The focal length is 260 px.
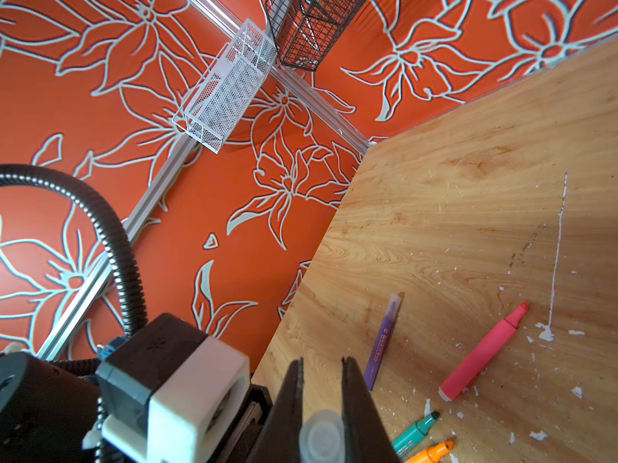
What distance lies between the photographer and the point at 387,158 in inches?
26.06

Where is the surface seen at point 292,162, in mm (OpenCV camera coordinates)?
(-46, -194, 774)

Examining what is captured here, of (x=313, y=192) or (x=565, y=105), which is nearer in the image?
(x=565, y=105)

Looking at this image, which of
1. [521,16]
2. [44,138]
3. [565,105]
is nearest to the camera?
[565,105]

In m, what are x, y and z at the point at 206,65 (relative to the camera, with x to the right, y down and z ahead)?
(-0.264, -0.407, 0.683)

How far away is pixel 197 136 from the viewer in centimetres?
63.6

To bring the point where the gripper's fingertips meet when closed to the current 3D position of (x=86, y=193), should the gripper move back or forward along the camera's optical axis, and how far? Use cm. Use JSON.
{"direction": "forward", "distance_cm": 2.7}

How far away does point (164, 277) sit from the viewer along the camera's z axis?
66.2cm

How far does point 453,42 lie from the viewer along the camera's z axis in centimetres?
44.1

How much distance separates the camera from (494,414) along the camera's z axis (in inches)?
9.09

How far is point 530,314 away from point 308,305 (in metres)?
0.458

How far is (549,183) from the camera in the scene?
0.284 m

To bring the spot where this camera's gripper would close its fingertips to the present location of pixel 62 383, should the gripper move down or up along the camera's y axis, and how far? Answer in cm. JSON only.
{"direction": "down", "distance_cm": 2.8}

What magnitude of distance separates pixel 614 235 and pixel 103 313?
85.9 cm

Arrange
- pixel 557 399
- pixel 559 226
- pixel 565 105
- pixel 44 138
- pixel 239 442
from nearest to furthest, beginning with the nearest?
1. pixel 239 442
2. pixel 557 399
3. pixel 559 226
4. pixel 565 105
5. pixel 44 138

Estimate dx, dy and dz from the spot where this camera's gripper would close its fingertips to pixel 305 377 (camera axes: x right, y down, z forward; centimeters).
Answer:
(-0.9, 21.2, 40.7)

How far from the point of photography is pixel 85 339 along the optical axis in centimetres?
61.3

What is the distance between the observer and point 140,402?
0.094 m

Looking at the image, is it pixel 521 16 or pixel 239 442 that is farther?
pixel 521 16

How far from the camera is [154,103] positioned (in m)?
0.644

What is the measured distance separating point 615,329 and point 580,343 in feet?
0.079

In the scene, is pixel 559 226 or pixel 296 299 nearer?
pixel 559 226

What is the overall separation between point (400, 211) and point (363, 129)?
1.267ft

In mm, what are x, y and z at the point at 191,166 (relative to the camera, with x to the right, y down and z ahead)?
(-298, -156, 675)

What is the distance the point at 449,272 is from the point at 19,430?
0.386m

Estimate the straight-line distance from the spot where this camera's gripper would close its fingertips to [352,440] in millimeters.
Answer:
34

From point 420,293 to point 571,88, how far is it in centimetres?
31.9
